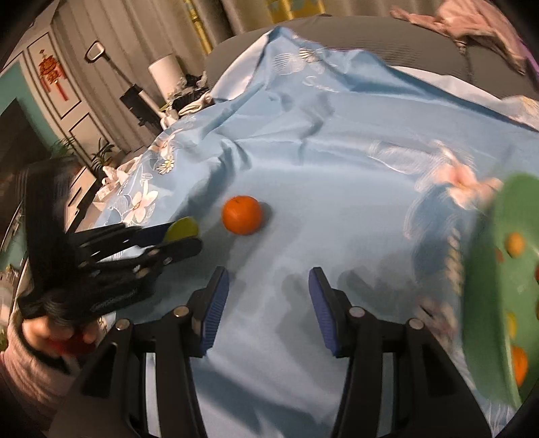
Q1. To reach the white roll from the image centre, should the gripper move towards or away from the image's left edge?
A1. towards

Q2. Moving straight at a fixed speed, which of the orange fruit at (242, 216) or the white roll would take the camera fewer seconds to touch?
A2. the orange fruit

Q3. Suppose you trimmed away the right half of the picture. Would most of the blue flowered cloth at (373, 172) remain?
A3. no

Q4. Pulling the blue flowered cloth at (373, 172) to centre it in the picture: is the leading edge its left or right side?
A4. left

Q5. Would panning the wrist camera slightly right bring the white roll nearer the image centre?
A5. no

